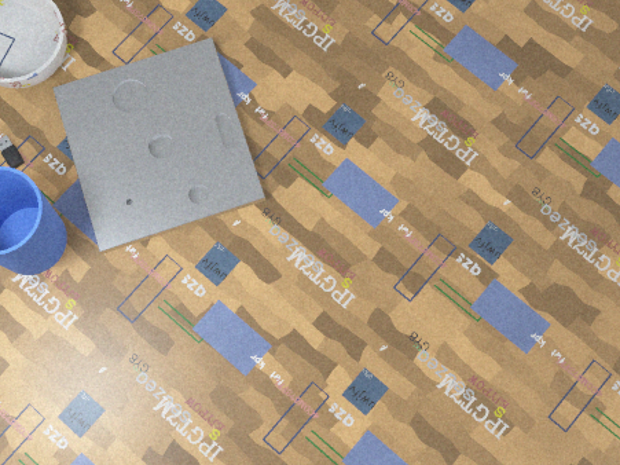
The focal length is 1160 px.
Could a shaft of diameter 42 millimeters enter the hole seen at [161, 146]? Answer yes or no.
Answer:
No.
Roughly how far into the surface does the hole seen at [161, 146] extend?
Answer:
9 millimeters.
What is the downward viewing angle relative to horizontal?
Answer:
76°.
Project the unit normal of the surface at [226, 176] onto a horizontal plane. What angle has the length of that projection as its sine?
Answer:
0°.
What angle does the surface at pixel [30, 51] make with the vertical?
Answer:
90°.
